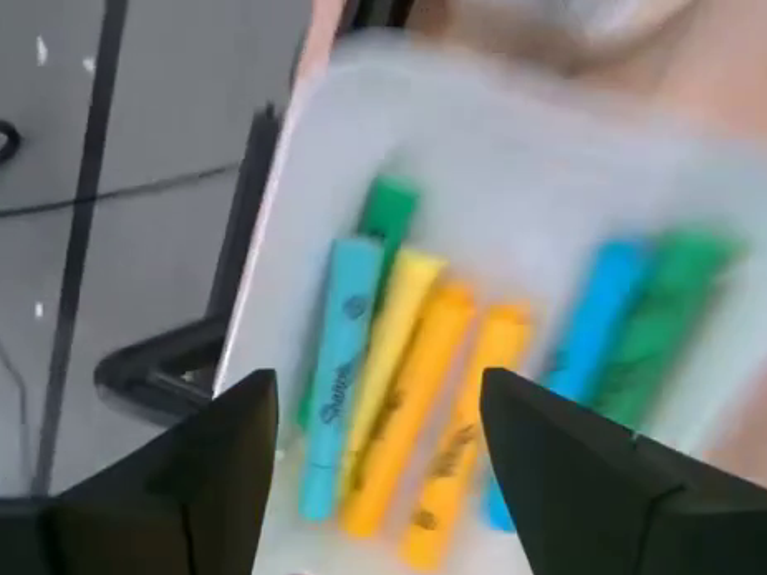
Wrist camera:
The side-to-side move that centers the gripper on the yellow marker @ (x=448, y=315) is 3.1 cm right.
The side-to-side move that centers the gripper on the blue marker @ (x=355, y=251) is 0.4 cm left.
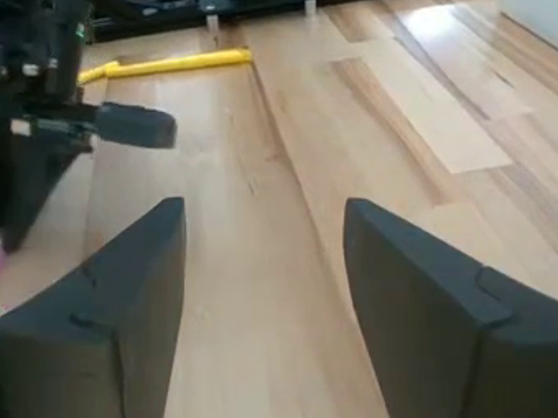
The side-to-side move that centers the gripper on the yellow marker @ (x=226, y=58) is 0.5 cm left.
